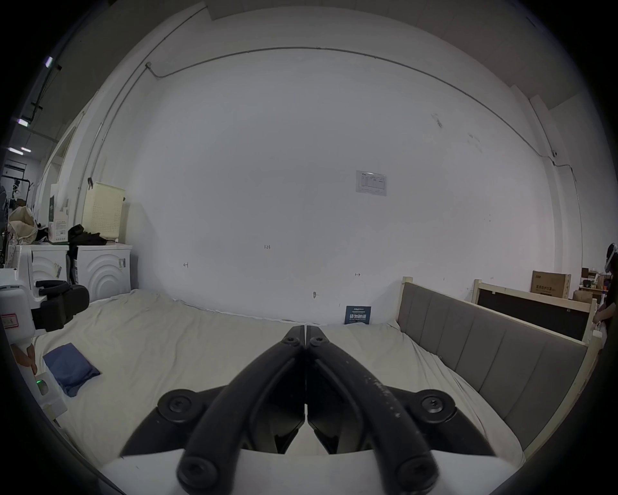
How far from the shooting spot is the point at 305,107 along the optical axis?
3.898 feet

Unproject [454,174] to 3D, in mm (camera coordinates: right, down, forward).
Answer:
(1267, -639, 1184)

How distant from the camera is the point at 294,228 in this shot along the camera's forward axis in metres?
1.187

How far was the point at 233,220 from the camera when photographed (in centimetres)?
118.8

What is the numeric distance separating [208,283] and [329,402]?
4.437ft

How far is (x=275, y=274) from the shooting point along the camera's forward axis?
1182 mm

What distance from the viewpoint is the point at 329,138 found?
118.8 centimetres

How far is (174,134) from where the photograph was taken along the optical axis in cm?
119.6

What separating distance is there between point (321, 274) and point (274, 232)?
0.408 metres

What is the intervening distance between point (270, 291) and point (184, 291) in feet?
2.331

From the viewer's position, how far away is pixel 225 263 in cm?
118.4

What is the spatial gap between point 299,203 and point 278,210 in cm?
14.7

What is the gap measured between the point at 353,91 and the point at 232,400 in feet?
6.133

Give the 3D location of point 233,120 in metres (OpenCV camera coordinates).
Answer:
(-0.627, -1.058, 1.190)

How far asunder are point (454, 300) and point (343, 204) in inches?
34.41

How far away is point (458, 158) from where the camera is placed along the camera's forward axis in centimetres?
118.4

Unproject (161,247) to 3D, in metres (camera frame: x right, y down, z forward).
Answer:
(-1.215, -0.001, 1.190)

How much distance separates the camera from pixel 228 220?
3.899ft
